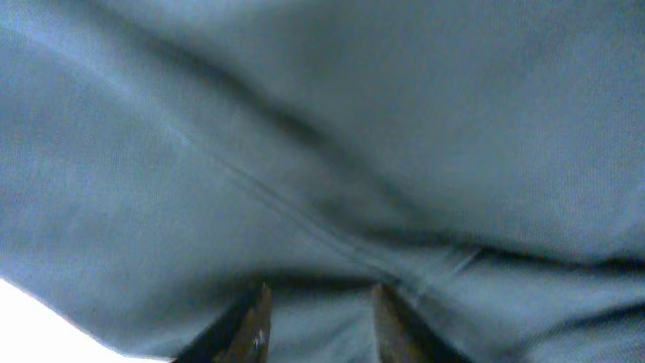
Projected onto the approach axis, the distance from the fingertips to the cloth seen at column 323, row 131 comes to 2.0 inches.
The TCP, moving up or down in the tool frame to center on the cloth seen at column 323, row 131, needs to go 1.4 inches up.
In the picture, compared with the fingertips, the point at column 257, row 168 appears higher.
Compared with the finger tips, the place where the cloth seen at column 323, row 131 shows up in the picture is higher.
